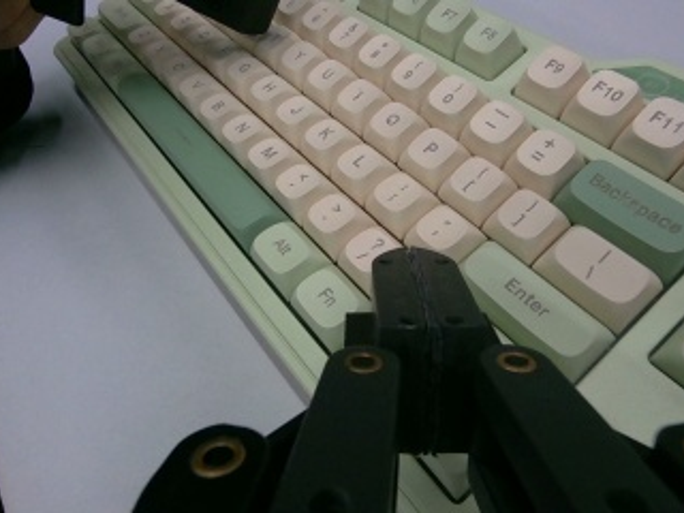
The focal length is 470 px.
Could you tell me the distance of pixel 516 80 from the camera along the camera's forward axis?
0.513 feet

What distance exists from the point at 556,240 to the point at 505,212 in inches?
0.62

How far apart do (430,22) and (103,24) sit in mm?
176

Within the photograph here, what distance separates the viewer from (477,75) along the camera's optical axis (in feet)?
0.532

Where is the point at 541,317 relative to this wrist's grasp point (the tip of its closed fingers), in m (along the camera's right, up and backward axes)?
(0.034, -0.009, -0.001)

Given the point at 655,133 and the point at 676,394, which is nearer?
the point at 676,394

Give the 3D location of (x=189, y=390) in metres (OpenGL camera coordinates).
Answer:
(-0.050, -0.044, -0.157)

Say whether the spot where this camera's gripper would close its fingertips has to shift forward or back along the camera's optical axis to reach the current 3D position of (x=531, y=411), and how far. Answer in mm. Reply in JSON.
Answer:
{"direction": "back", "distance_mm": 55}

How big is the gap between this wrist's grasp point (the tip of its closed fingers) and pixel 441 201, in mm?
43

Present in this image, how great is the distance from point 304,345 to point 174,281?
7.6cm

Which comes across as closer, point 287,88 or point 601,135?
point 601,135

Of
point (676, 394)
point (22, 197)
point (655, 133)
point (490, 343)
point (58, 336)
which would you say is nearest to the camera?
point (490, 343)

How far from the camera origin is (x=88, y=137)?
0.796 feet

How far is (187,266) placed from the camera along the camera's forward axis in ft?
0.606

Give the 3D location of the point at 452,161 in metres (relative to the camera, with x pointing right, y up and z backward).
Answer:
(0.034, 0.030, -0.143)

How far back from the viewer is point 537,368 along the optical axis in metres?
0.066

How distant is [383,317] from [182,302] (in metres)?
0.118

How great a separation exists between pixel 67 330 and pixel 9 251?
0.059 m

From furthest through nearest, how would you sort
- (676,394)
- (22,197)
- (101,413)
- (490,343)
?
(22,197) → (101,413) → (676,394) → (490,343)

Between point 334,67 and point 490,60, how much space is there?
58mm

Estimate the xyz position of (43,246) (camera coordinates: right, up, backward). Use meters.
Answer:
(-0.129, 0.004, -0.208)

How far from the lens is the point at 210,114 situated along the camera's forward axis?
0.183m

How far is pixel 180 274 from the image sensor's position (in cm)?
18.3

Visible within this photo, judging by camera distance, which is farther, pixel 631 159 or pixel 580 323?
pixel 631 159

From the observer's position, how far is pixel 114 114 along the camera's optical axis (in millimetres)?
209

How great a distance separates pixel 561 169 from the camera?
12.8cm

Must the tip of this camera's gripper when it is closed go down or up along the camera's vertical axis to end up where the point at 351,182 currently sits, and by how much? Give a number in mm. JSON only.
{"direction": "up", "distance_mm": 30}
